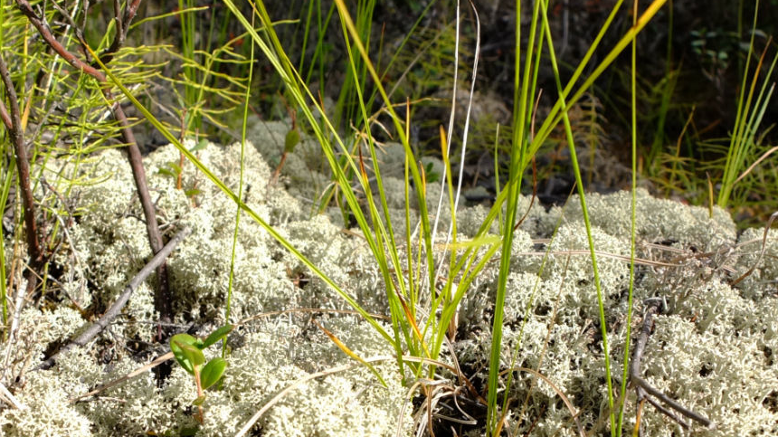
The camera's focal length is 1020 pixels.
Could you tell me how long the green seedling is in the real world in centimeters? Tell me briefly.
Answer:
The longest side of the green seedling is approximately 4.6 centimetres.
